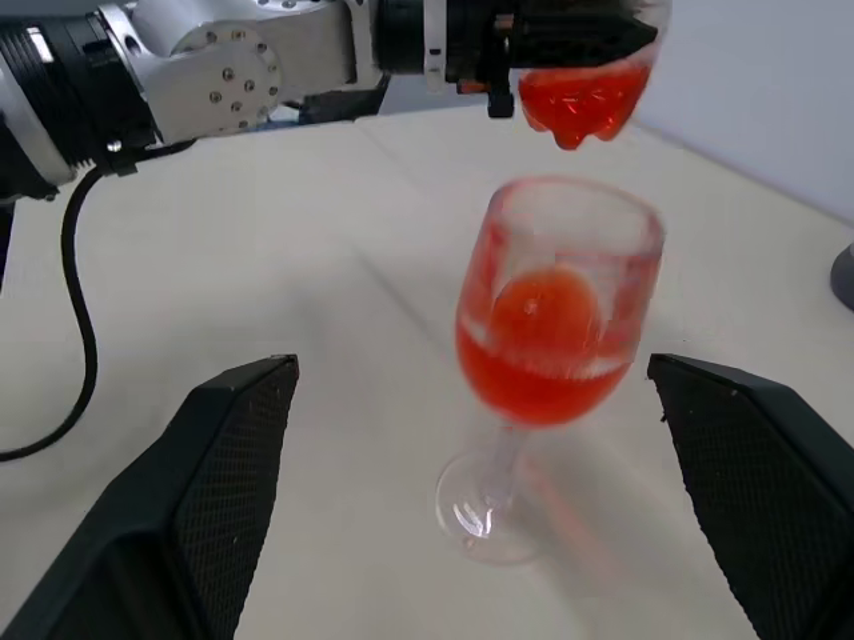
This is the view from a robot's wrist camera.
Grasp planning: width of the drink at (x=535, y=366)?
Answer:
5.2 centimeters.
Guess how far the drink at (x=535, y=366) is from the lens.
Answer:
17.8 centimeters.
